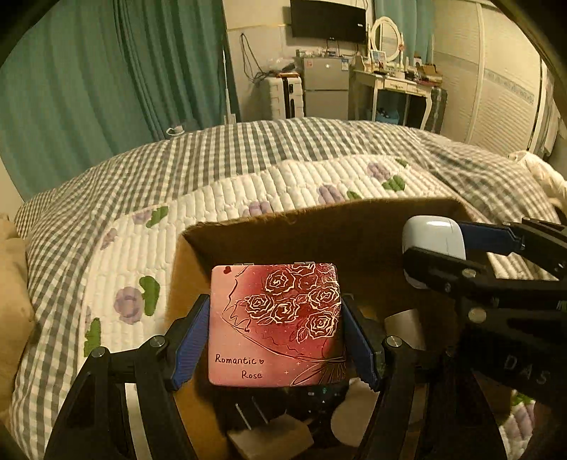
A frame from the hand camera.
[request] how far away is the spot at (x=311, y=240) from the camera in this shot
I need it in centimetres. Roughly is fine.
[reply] 16
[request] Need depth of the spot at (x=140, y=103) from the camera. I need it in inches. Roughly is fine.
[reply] 57
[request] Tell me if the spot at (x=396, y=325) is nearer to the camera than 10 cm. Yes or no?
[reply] No.
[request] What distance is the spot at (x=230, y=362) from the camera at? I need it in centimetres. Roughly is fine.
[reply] 9
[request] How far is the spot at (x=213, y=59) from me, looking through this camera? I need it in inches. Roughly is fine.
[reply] 55
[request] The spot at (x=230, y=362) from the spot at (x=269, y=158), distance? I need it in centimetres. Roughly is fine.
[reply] 32
